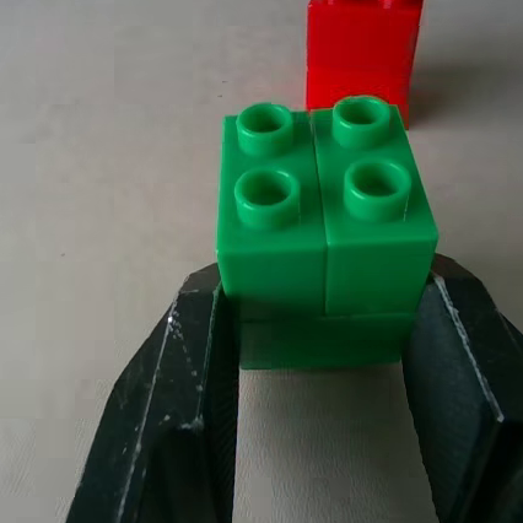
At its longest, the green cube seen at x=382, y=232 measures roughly 3.9 cm.
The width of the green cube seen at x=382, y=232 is 1.6 cm.
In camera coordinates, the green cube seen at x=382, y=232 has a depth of 7.0 cm.
